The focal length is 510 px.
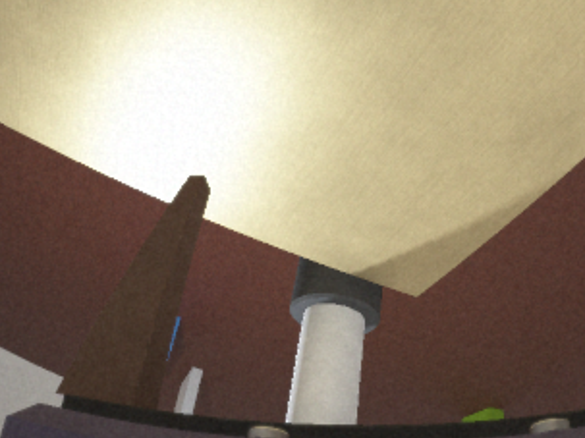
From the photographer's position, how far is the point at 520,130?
0.986 feet

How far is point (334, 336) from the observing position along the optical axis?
0.456 meters

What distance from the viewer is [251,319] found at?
2196 millimetres

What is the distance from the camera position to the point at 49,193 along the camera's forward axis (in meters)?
1.780

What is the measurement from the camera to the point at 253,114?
0.338 metres

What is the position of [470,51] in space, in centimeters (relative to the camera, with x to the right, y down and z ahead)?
(9.9, -9.4, 26.4)

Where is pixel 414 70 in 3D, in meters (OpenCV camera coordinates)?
(0.070, -0.087, 0.284)

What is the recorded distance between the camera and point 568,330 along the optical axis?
1871 millimetres

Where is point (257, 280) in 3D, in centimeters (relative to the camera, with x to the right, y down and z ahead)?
(-13.3, 23.1, 191.8)

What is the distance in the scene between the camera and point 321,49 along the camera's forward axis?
0.286 meters

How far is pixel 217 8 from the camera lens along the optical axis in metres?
0.278

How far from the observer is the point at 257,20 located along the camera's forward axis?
0.279 meters
